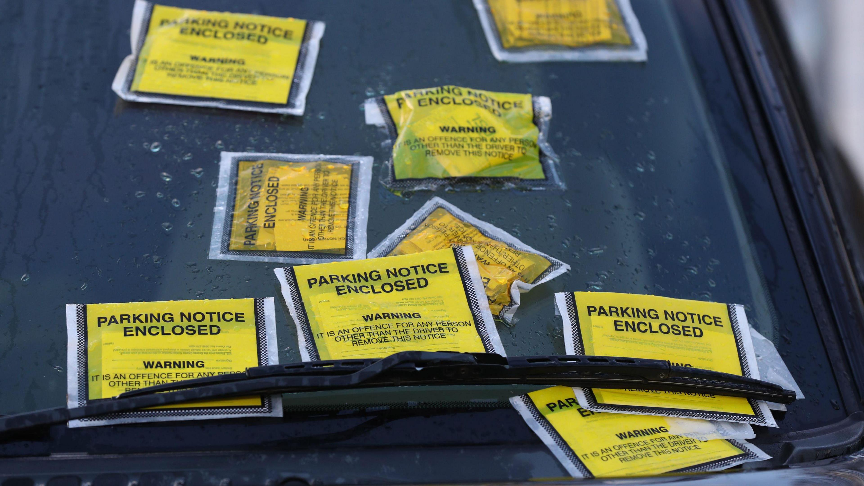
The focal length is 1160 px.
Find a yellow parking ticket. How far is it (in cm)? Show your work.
Position in the image: (621, 438)
Opposite edges: (510, 399), (769, 457)
Size in pixels = sqrt((769 - 510)^2 + (457 - 399)^2) = 265 px
Actual size ≈ 18.0 cm
Depth = focal length * actual size / size in pixels = 1160 * 18.0 / 265 = 78.8 cm
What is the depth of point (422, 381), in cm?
77.5
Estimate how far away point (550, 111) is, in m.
1.000
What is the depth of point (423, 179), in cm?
92.9
